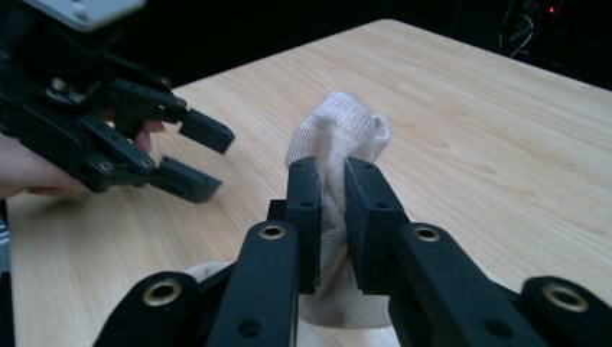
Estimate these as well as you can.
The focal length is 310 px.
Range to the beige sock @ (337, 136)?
0.109 m
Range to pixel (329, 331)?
0.189 m
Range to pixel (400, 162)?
0.296 m
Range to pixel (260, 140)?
0.328 m
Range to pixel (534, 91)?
0.380 m
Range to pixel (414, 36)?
0.514 m
